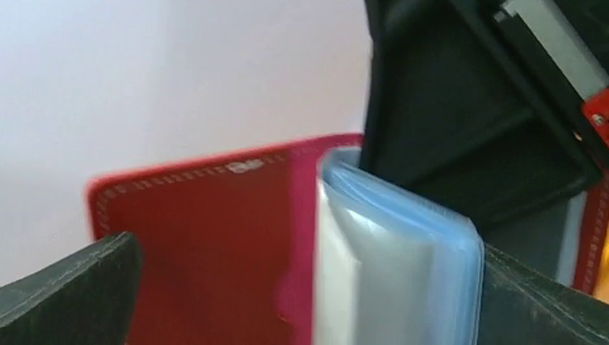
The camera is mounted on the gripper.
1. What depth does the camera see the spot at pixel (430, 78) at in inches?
5.8 inches
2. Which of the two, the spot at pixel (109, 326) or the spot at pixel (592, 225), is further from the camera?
the spot at pixel (592, 225)
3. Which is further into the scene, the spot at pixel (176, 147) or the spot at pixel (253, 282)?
the spot at pixel (176, 147)
